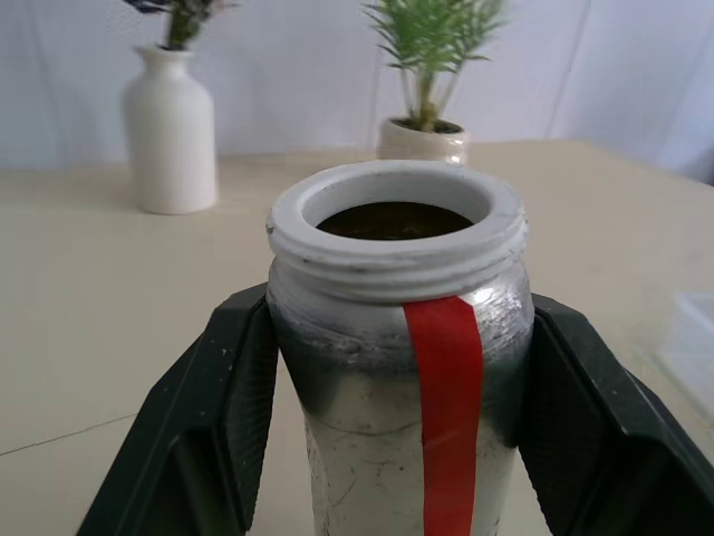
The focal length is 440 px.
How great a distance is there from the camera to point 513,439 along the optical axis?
0.080 m

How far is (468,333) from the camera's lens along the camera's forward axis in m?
0.064

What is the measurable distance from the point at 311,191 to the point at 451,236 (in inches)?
1.21

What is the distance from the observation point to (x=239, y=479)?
6.5cm

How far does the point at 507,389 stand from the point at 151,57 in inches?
16.90

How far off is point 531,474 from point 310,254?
56 mm

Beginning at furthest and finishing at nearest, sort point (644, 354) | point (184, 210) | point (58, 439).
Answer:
point (184, 210) > point (644, 354) > point (58, 439)

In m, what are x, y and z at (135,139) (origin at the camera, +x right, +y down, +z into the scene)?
(-0.206, -0.120, 0.403)

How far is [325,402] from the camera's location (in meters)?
0.073

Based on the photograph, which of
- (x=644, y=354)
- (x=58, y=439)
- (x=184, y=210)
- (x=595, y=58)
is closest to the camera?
(x=58, y=439)

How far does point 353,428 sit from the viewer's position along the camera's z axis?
0.235ft

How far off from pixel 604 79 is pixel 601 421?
3.136ft

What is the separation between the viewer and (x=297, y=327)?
0.070m

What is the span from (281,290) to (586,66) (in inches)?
36.21

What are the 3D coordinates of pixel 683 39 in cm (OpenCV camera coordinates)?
(63.8, -44.6, 83.9)

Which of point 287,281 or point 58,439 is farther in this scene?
point 58,439

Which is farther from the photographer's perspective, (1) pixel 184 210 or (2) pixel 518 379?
(1) pixel 184 210

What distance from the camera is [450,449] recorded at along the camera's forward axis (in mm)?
71

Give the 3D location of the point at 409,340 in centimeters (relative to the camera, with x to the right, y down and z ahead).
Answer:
(0.8, 1.0, 6.3)

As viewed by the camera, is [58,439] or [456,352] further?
[58,439]

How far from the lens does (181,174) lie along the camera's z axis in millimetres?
421

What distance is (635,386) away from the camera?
0.201ft

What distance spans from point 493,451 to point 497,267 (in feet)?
0.110
